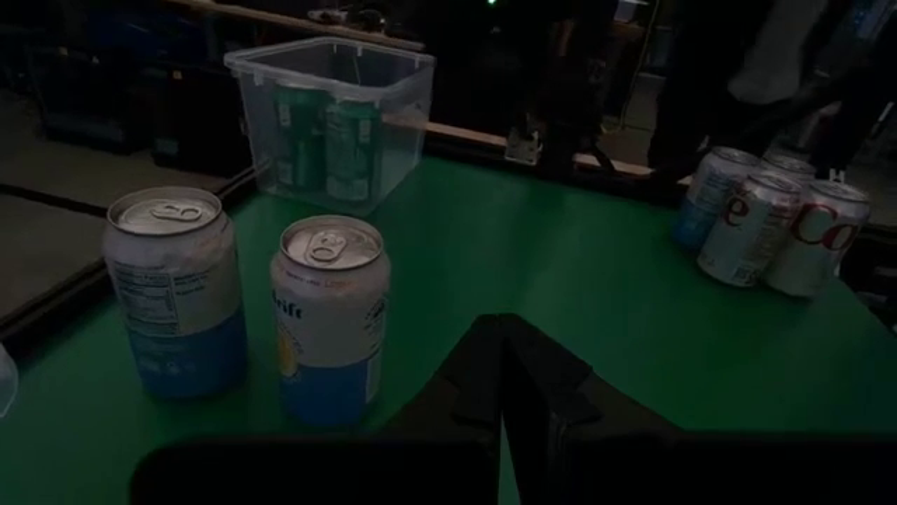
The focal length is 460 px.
**quick one: does the green Sprite can located at (353,114) move right or left to get to the silver-topped soda can located at (726,166)?**
right

**Is the green Sprite can located at (353,114) narrow enough for gripper fingers that max out at 3.7 centimetres?**
no

